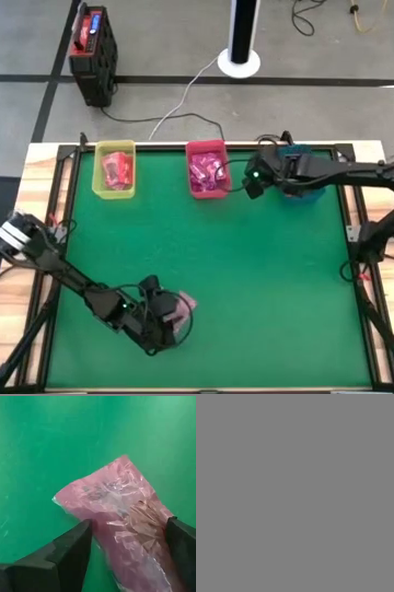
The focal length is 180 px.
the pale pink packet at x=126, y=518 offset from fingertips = 3 millimeters left, 6 millimeters up and 2 millimeters back
